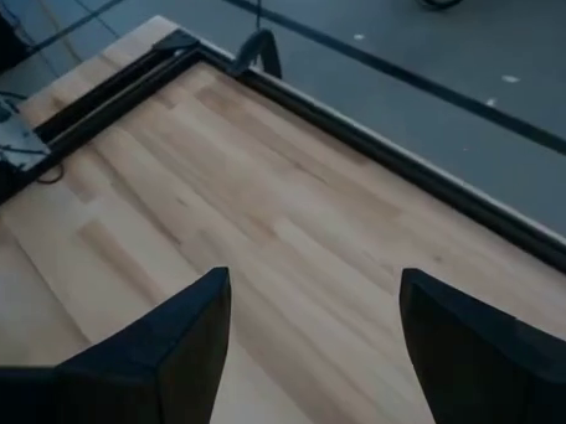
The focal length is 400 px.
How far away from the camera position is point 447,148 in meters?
1.582

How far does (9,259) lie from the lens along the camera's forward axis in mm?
505

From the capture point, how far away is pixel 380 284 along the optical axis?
431 millimetres

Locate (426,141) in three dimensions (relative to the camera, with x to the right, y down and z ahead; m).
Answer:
(0.570, -0.279, 1.614)

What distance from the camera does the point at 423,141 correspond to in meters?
1.616

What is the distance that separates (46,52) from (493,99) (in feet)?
7.909

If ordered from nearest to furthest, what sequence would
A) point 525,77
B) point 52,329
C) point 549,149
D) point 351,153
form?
point 52,329
point 351,153
point 549,149
point 525,77

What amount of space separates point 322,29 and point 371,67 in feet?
1.333

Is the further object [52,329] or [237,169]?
[237,169]

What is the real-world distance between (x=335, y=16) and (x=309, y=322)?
2082mm

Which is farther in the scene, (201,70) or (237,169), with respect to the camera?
(201,70)

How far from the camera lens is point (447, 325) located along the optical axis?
8.0cm

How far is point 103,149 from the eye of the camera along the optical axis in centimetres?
59.3

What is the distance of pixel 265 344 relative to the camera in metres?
0.411

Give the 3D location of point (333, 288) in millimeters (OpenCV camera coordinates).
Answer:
(54, 82, 434)

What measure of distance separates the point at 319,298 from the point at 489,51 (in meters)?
1.863

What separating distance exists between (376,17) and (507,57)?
66.6cm

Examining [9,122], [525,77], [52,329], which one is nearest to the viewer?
[52,329]

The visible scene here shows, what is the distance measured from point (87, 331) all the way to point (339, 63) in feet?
5.834

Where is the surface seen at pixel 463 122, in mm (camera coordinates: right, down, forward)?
(732, -365, 1644)

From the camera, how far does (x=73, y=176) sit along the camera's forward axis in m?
0.570

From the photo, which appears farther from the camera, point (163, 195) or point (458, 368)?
point (163, 195)

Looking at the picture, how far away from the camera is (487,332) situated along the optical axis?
0.228 ft
